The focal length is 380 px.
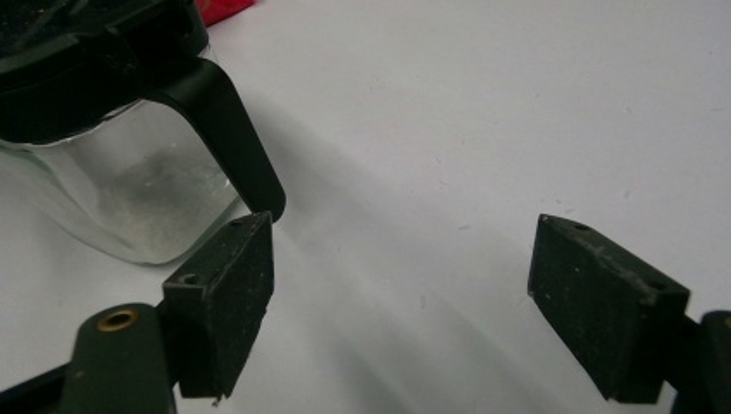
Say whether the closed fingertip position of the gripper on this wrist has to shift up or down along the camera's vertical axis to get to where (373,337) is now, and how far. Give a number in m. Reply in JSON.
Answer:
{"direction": "down", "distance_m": 0.038}

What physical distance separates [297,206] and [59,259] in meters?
0.106

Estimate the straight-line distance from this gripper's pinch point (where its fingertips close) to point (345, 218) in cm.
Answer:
5.4

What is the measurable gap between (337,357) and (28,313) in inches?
4.95

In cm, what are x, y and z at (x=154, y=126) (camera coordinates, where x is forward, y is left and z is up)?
(12.2, 6.9, 2.6)

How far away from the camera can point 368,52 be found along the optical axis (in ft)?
0.848

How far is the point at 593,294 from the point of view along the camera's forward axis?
0.072 meters

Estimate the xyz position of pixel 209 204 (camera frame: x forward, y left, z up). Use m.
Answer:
(0.158, 0.066, 0.001)

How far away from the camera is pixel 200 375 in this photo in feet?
0.221

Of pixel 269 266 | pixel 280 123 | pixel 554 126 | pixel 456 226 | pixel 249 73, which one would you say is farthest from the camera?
pixel 249 73

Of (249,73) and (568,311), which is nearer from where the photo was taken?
(568,311)

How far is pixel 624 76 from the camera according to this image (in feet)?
0.687

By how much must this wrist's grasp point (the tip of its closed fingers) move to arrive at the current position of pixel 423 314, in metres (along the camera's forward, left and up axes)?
(0.019, -0.012, -0.031)

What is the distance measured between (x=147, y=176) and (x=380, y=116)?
0.122 meters

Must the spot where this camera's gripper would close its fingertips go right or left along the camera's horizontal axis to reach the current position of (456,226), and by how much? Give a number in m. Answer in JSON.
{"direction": "right", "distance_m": 0.029}

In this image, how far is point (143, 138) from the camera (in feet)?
0.400

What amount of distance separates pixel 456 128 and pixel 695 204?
0.342ft

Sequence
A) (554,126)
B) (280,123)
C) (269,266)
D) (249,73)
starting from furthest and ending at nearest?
(249,73) → (280,123) → (554,126) → (269,266)

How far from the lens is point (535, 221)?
0.151m

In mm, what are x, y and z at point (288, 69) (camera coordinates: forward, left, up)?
(254, 52, 93)

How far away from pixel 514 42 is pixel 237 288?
247mm

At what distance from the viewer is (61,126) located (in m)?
0.101

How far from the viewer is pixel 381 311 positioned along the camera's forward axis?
0.441 ft

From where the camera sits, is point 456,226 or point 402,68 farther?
point 402,68

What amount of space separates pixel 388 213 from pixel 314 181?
0.135ft

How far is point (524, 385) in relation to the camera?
0.114 metres

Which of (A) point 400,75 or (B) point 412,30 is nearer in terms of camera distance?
(A) point 400,75
